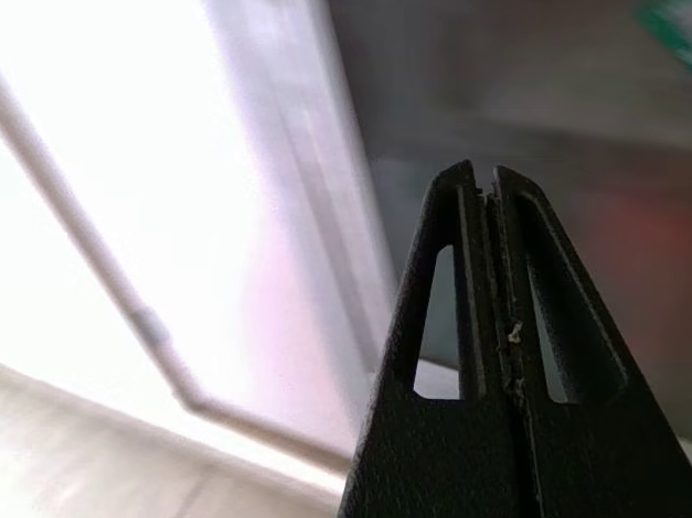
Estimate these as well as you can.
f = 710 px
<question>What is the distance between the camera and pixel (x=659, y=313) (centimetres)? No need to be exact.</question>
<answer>36</answer>
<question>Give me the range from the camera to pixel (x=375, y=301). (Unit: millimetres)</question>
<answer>493</answer>
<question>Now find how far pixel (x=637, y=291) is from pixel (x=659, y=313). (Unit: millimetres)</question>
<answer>19</answer>
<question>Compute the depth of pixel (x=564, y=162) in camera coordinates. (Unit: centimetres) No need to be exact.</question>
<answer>32</answer>
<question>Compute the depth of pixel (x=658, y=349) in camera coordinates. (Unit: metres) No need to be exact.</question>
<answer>0.39</answer>
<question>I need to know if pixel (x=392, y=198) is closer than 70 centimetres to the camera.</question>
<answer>Yes</answer>
